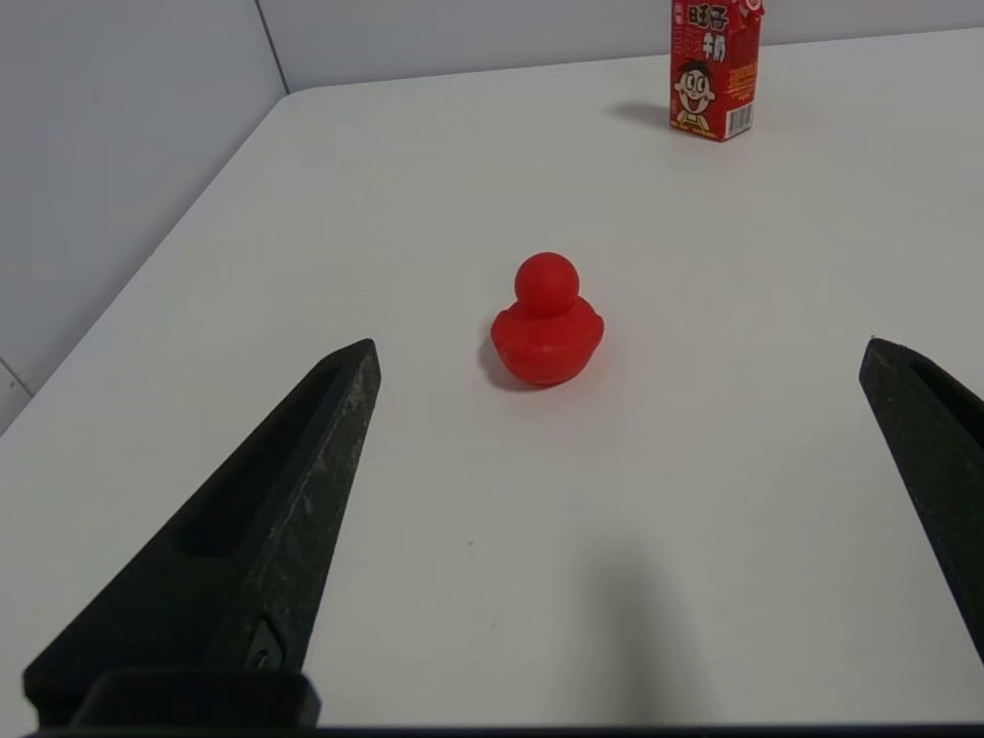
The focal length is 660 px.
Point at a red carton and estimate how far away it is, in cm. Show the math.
Pixel: (723, 88)
Opposite edges: (670, 68), (755, 70)
Apparent size = sqrt((755 - 670)^2 + (70 - 68)^2) = 85 px
True size: about 5.5 cm
Distance from the camera = focal length * true size / apparent size = 660 * 5.5 / 85 = 42.7 cm
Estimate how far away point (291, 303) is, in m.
0.336
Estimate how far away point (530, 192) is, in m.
0.407
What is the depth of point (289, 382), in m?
0.289
